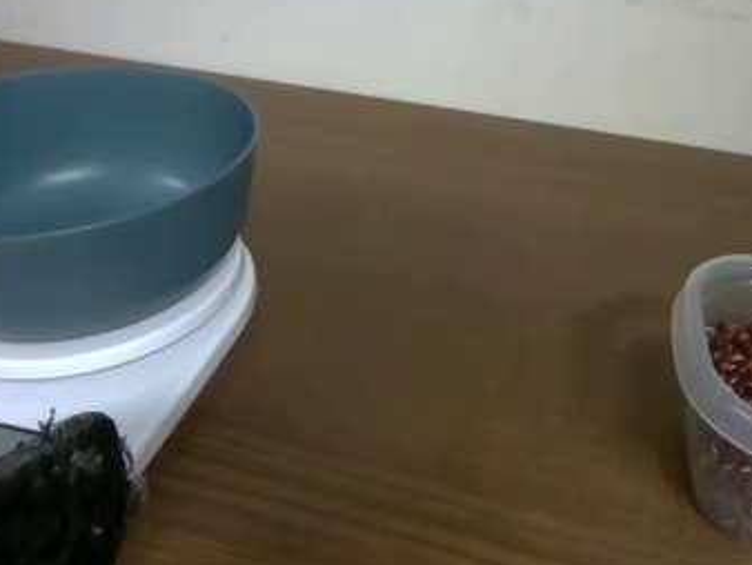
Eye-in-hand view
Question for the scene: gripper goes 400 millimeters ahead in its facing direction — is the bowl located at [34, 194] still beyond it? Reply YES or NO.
NO
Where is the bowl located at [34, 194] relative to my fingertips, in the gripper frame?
left: 23.0 centimeters, then down: 8.4 centimeters, then forward: 26.3 centimeters
